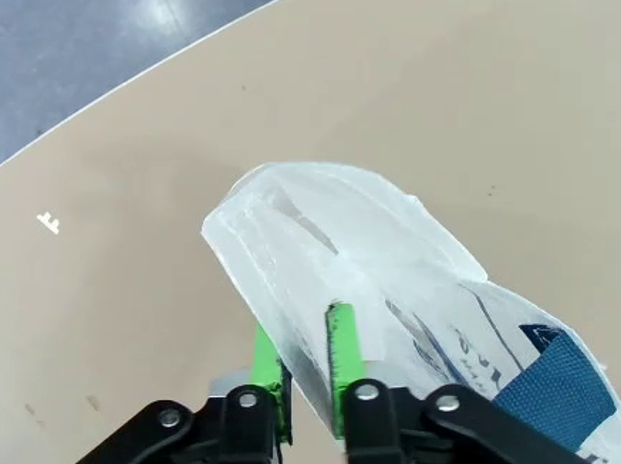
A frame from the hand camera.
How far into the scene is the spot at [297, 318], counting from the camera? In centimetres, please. 14.6 centimetres
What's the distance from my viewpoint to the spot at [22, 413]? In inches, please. 13.8 inches
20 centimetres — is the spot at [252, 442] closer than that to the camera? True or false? True
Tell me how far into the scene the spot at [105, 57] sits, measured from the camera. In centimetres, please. 114.4 centimetres
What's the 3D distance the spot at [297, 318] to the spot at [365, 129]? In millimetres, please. 243 millimetres
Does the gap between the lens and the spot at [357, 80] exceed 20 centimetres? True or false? True
